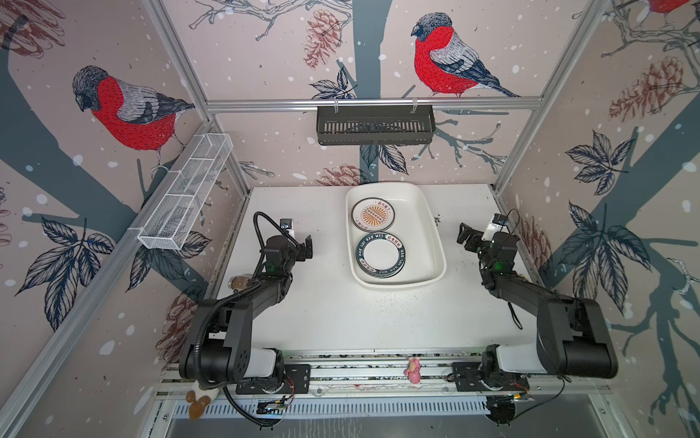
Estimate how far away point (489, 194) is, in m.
1.216
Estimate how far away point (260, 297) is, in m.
0.569
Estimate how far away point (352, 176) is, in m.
1.235
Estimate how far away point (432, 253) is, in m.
0.977
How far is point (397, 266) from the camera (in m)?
0.933
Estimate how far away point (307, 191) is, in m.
1.253
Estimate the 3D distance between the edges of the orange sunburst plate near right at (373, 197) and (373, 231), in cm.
15.9
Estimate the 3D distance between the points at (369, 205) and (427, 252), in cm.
30.6
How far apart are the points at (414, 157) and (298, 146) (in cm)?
50.3
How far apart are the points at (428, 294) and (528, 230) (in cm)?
50.5
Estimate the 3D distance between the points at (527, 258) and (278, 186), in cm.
112.0
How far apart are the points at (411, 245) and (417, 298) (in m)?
0.199
